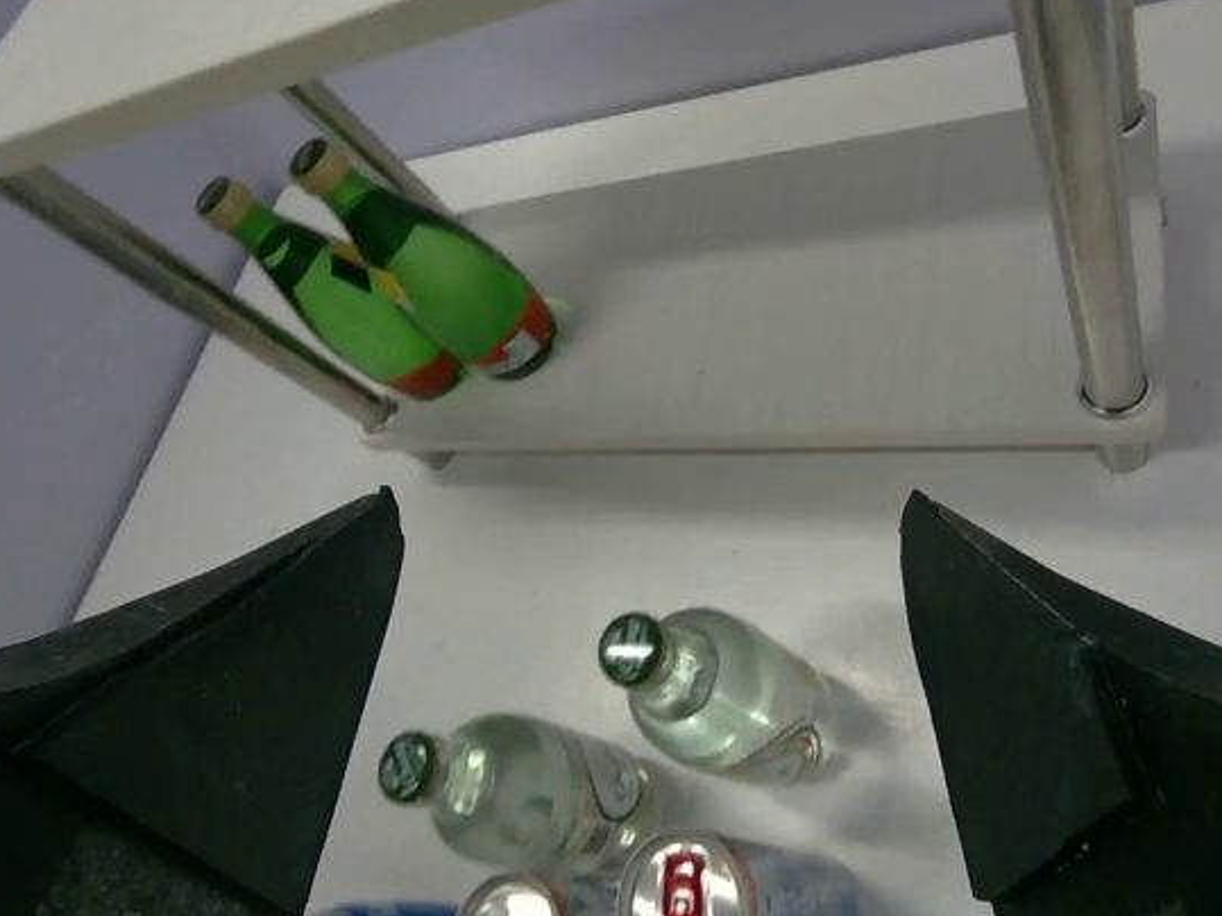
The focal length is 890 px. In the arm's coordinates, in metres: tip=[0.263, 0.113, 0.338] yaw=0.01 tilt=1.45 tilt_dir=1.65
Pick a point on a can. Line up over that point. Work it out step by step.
Can: pixel (701, 892)
Where the gripper would land: (1012, 794)
Offset right in the image ≈ -0.088 m
Offset up in the image ≈ -0.044 m
Image right, in the arm's axes = (cos(yaw), sin(yaw)) = (cos(0.01), sin(0.01)) = (1.000, 0.010)
Image up, in the arm's axes = (-sin(yaw), cos(yaw)) = (-0.010, 1.000)
Move = offset right * image right + offset up * image up = -0.088 * (1.000, 0.010) + (-0.044) * (-0.010, 1.000) = (-0.088, -0.045) m
Target = tip + move = (0.263, 0.113) + (-0.088, -0.045) = (0.175, 0.068) m
Length of the move = sqrt((-0.088)^2 + (-0.045)^2) = 0.099 m
Lined up to begin with (within 0.02 m)? 0.099 >= 0.02, so no
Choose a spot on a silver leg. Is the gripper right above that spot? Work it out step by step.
Silver leg: pixel (41, 193)
Where the gripper would land: (1012, 794)
Offset right in the image ≈ -0.349 m
Offset up in the image ≈ 0.245 m
Image right, in the arm's axes = (cos(yaw), sin(yaw)) = (cos(0.01), sin(0.01)) = (1.000, 0.010)
Image up, in the arm's axes = (-sin(yaw), cos(yaw)) = (-0.010, 1.000)
Move = offset right * image right + offset up * image up = -0.349 * (1.000, 0.010) + 0.245 * (-0.010, 1.000) = (-0.351, 0.242) m
Target = tip + move = (0.263, 0.113) + (-0.351, 0.242) = (-0.088, 0.355) m
Length of the move = sqrt((-0.351)^2 + 0.242^2) = 0.426 m
Lined up (within 0.02 m)? 0.426 >= 0.02, so no
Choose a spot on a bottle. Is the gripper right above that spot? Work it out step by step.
Bottle: pixel (350, 314)
Where the gripper would land: (1012, 794)
Offset right in the image ≈ -0.304 m
Offset up in the image ≈ 0.262 m
Image right, in the arm's axes = (cos(yaw), sin(yaw)) = (cos(0.01), sin(0.01)) = (1.000, 0.010)
Image up, in the arm's axes = (-sin(yaw), cos(yaw)) = (-0.010, 1.000)
Move = offset right * image right + offset up * image up = -0.304 * (1.000, 0.010) + 0.262 * (-0.010, 1.000) = (-0.307, 0.259) m
Target = tip + move = (0.263, 0.113) + (-0.307, 0.259) = (-0.044, 0.372) m
Length of the move = sqrt((-0.307)^2 + 0.259^2) = 0.402 m
Lined up (within 0.02 m)? 0.402 >= 0.02, so no
